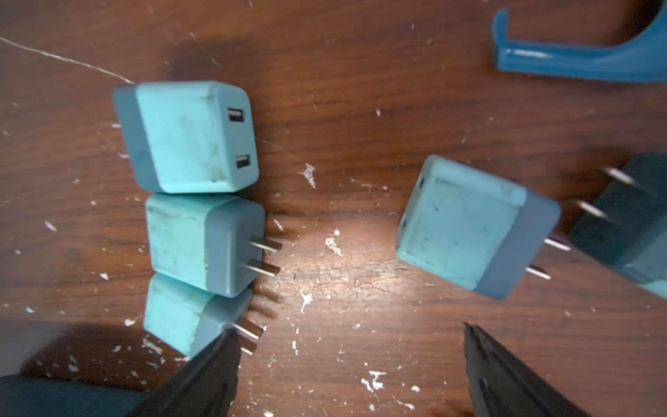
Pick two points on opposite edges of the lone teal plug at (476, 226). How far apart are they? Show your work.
True size ~ 4.1 cm
Edges: (453, 283), (497, 177)
Size in pixels = sqrt((497 - 453)**2 + (283 - 177)**2) = 115 px
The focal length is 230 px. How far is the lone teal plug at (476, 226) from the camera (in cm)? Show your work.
Depth = focal length * true size / size in pixels = 230 * 4.1 / 115 = 8.2 cm
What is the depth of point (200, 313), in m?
0.12
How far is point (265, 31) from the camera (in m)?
0.10
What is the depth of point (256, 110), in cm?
11.1
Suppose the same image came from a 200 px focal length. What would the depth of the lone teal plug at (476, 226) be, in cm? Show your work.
Depth = focal length * true size / size in pixels = 200 * 4.1 / 115 = 7.1 cm
